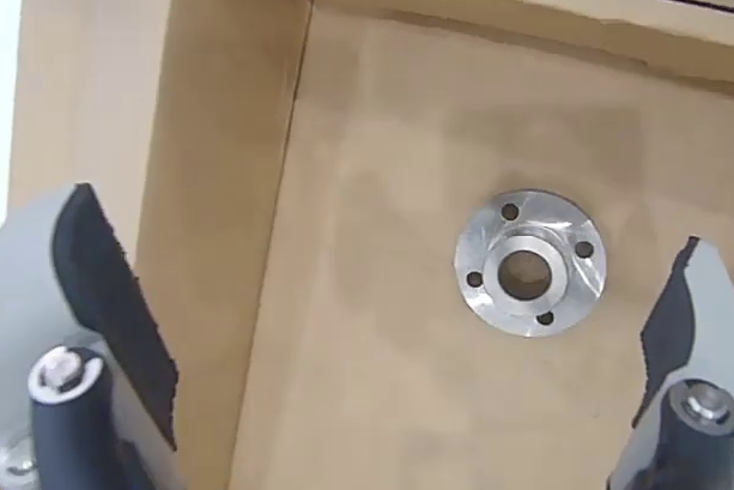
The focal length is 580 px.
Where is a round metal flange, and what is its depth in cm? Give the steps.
Position in the image: (528, 253)
Edge pixels: (455, 262), (605, 262)
Size in pixels = 605 - 455 = 150 px
Actual size ≈ 5.5 cm
Depth = focal length × actual size / size in pixels = 580 × 5.5 / 150 = 21.3 cm
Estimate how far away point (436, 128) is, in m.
0.223
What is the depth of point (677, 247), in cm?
20.4
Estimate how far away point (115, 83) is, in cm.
22.1
